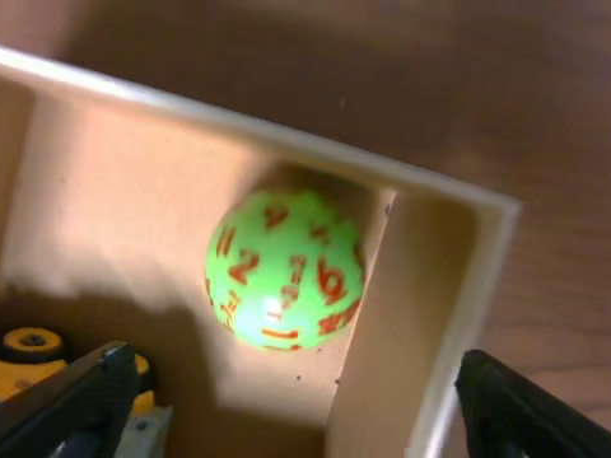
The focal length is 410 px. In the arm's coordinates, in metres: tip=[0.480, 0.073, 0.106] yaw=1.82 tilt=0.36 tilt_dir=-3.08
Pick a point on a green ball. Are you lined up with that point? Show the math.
Green ball: at (285, 274)
Where the gripper would land: (283, 312)
Gap right in the picture ≈ 0.001 m
Gap up in the picture ≈ 0.014 m
Picture right, in the arm's axes = (cos(yaw), sin(yaw)) = (cos(1.82), sin(1.82)) = (-0.247, 0.969)
Picture up, in the arm's axes = (-sin(yaw), cos(yaw)) = (-0.969, -0.247)
Move = gap right × picture right + gap up × picture up = 0.001 × (-0.247, 0.969) + 0.014 × (-0.969, -0.247) = (-0.014, -0.002) m
New position = tip + move = (0.480, 0.073) + (-0.014, -0.002) = (0.466, 0.071) m
Distance to move = √((-0.014)² + (-0.002)²) = 0.014 m
Lined up (within 0.02 m)? 0.014 < 0.02, so yes
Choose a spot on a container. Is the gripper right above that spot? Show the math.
Container: at (73, 173)
Where the gripper would land: (283, 312)
Gap right in the picture ≈ -0.101 m
Gap up in the picture ≈ 0.054 m
Picture right, in the arm's axes = (cos(yaw), sin(yaw)) = (cos(1.82), sin(1.82)) = (-0.247, 0.969)
Picture up, in the arm's axes = (-sin(yaw), cos(yaw)) = (-0.969, -0.247)
Move = gap right × picture right + gap up × picture up = -0.101 × (-0.247, 0.969) + 0.054 × (-0.969, -0.247) = (-0.027, -0.111) m
New position = tip + move = (0.480, 0.073) + (-0.027, -0.111) = (0.453, -0.038) m
Distance to move = √((-0.027)² + (-0.111)²) = 0.114 m
Lined up (within 0.02 m)? 0.114 ≥ 0.02, so no
